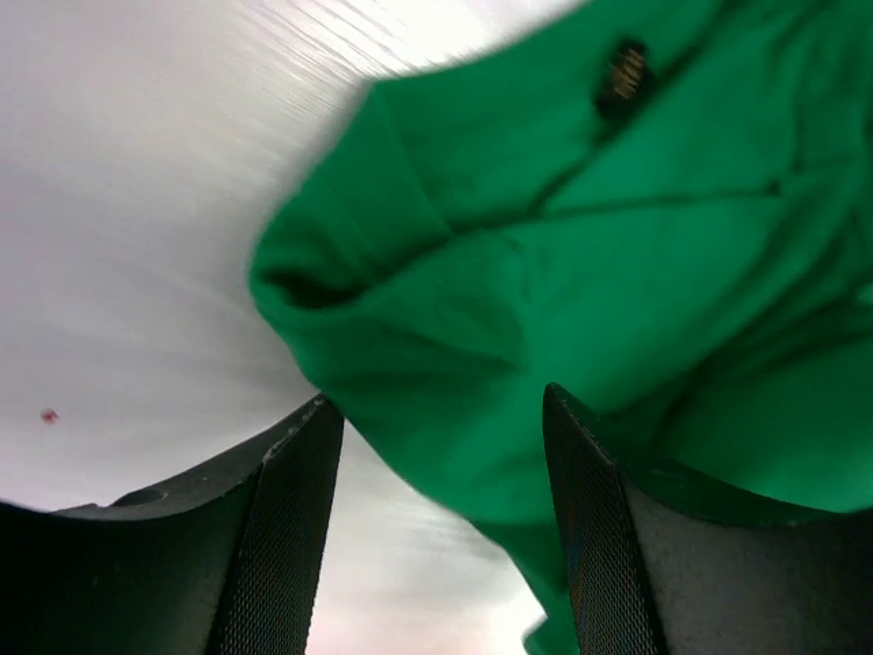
the green cloth at (546, 246) L/R: right
fingertips to the green cloth at (546, 246) along approach axis (cm): 3.2
